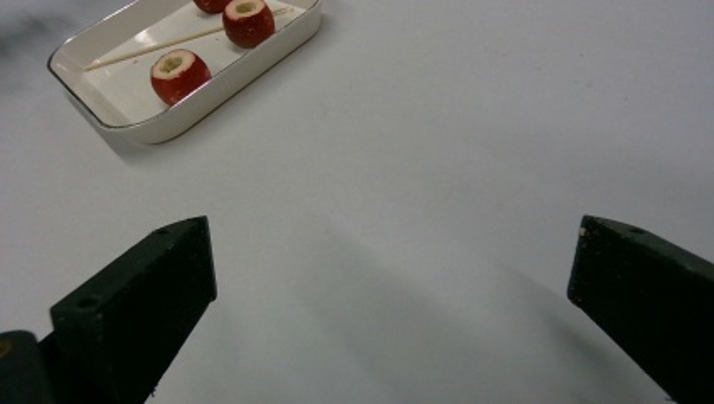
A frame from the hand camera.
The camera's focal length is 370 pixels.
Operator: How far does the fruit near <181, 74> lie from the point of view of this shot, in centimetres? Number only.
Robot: 18.5
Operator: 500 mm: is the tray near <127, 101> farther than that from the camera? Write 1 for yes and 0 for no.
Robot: 0
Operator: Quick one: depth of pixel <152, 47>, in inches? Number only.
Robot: 9.8
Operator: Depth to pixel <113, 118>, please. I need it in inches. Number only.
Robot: 8.2
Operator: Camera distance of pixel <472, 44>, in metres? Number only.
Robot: 0.185
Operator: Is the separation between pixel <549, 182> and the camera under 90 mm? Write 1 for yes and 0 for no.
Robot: 0
